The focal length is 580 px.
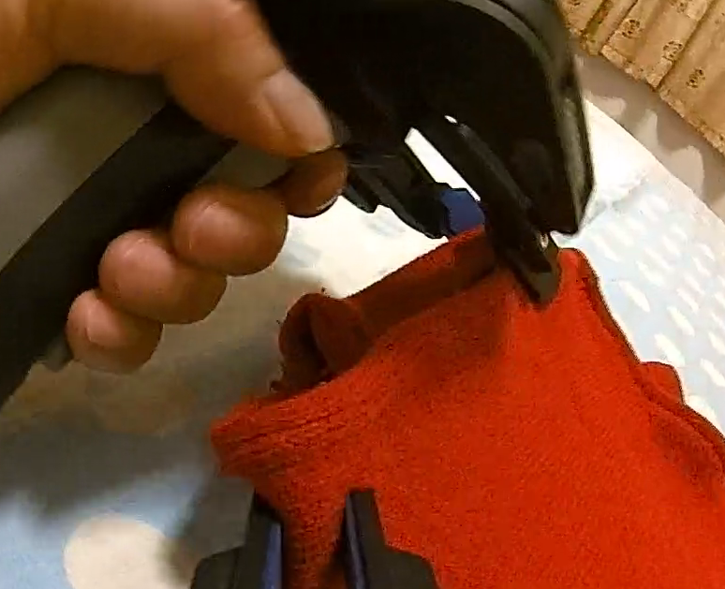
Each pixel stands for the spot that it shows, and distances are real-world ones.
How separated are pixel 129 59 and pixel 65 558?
0.109 meters

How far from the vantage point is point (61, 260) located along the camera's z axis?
90 mm

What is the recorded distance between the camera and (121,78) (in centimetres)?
9.0

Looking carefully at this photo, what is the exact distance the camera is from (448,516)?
0.145m

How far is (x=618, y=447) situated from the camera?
0.225m

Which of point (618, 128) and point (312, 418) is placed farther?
point (618, 128)

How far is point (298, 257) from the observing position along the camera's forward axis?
24.9 centimetres

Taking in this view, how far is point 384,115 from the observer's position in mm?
107

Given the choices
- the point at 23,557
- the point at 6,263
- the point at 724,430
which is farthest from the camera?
the point at 724,430

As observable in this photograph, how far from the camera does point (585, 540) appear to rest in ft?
0.574

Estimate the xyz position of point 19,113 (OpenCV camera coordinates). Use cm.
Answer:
(-5.7, -3.3, 8.3)

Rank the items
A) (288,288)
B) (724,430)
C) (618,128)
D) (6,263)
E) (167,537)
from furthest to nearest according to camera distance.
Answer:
(618,128)
(724,430)
(288,288)
(167,537)
(6,263)

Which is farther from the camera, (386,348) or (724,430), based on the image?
(724,430)

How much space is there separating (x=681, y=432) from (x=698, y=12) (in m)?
1.903

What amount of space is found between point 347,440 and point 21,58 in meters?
0.104

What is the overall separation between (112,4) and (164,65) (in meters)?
0.014

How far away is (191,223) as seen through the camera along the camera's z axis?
99mm

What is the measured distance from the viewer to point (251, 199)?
0.106m

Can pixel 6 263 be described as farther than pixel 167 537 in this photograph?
No

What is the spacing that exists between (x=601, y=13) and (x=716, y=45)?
418mm

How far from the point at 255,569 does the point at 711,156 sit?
2137 mm

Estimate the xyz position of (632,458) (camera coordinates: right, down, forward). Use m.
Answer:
(0.121, 0.069, 0.228)

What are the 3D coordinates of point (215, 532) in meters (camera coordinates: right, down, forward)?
(-0.038, 0.062, 0.138)
